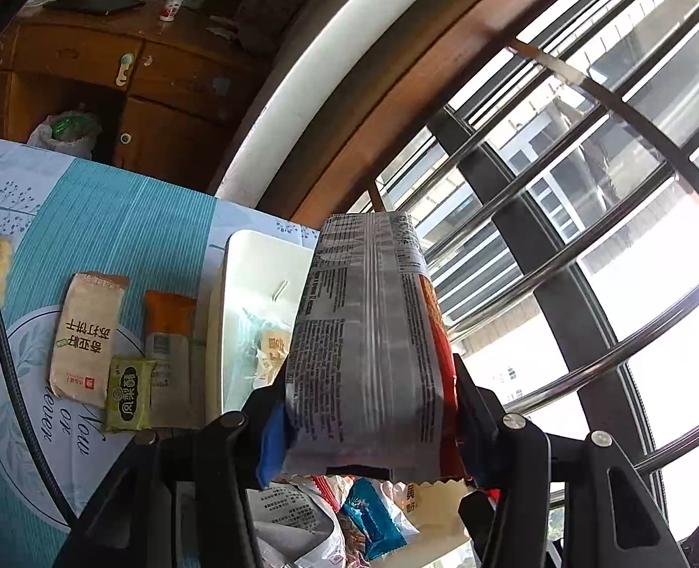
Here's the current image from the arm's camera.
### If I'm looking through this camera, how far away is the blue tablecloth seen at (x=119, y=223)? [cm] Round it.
Depth: 28 cm.

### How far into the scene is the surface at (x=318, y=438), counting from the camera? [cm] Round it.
8 cm, roughly.

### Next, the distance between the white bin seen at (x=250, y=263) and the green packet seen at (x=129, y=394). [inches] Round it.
Just about 7 in.

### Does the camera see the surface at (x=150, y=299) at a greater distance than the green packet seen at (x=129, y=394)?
yes

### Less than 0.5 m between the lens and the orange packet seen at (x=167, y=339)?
yes

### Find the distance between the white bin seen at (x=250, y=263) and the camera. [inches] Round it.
Maybe 12 in.

